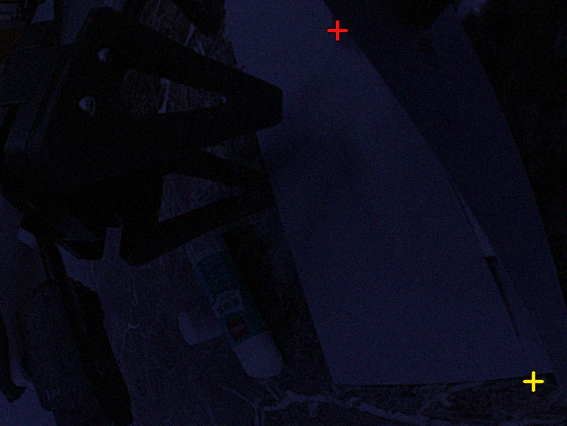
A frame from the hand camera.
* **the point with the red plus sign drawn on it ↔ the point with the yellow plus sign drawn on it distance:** 15 cm
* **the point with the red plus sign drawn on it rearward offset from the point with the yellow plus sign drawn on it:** 4 cm
